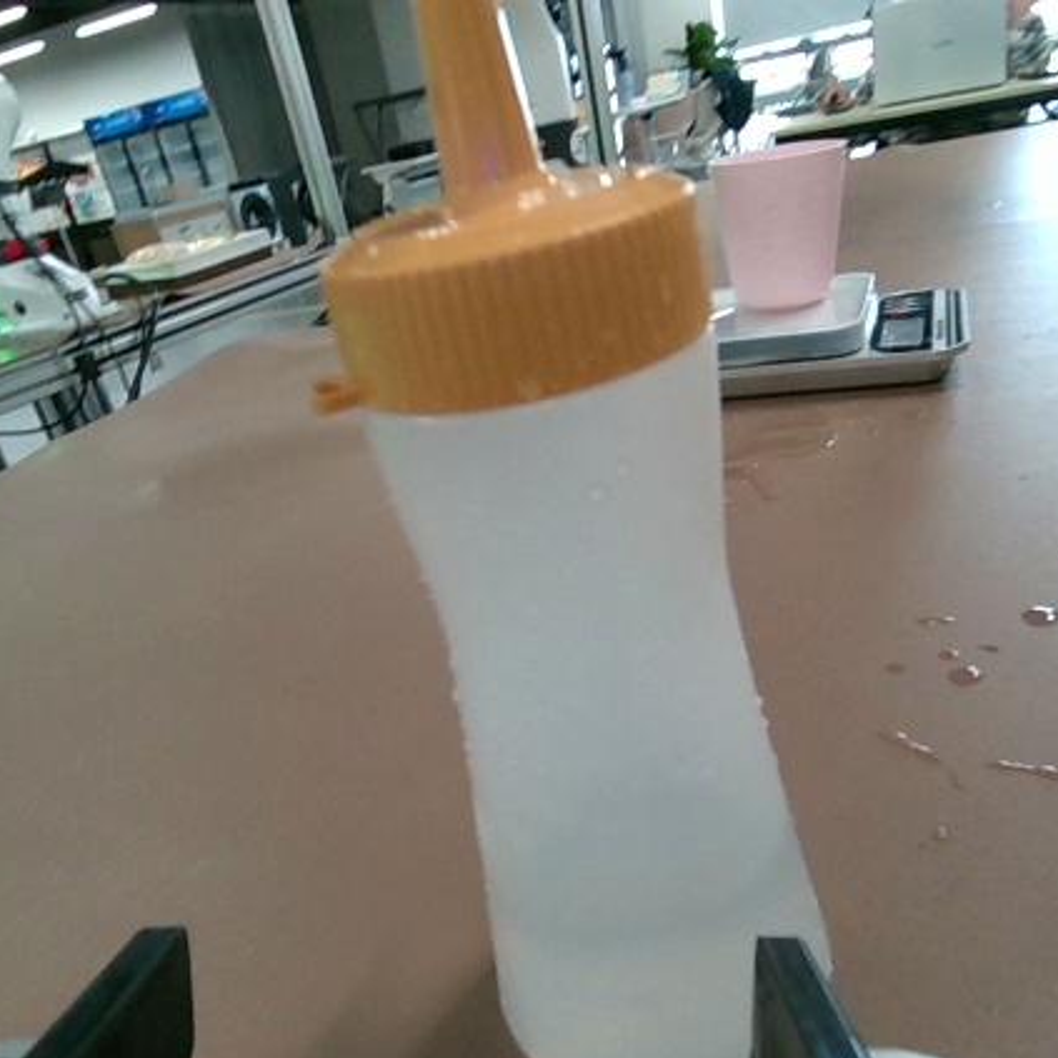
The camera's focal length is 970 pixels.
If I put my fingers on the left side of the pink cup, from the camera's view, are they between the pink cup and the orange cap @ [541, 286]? yes
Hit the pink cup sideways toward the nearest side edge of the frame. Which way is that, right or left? right
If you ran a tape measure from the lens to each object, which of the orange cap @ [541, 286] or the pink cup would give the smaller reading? the orange cap
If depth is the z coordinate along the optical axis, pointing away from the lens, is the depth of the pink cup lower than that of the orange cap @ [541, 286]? no
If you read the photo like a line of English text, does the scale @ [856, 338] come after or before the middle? after
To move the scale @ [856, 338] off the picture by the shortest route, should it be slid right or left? right
